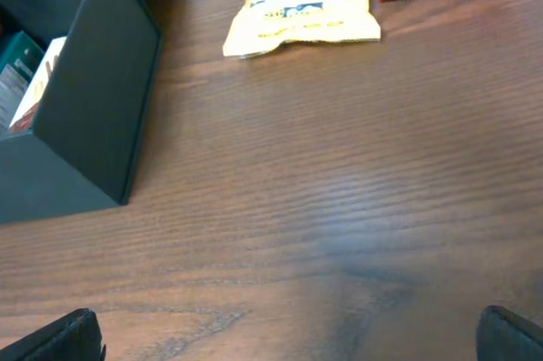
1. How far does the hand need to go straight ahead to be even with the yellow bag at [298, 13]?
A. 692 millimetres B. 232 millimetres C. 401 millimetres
B
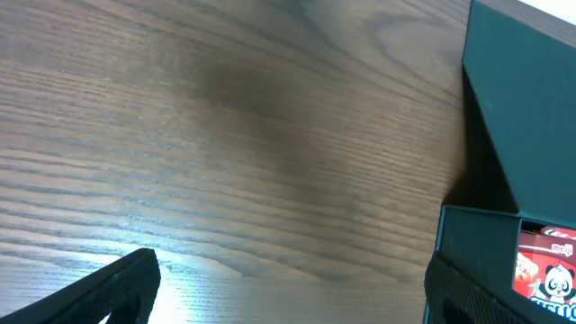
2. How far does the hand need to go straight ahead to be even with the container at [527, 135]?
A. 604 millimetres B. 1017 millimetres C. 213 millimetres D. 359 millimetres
C
